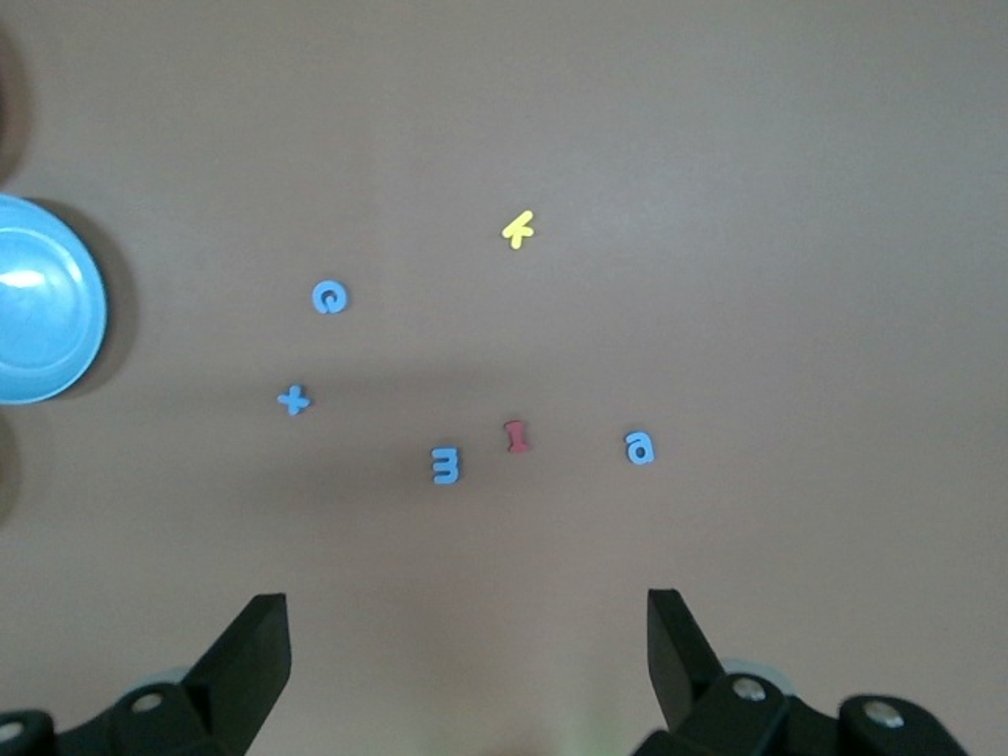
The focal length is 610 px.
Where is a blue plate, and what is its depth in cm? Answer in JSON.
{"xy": [54, 311], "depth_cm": 59.4}
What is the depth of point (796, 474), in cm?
62.0
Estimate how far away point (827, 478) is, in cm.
62.0
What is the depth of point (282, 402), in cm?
61.0
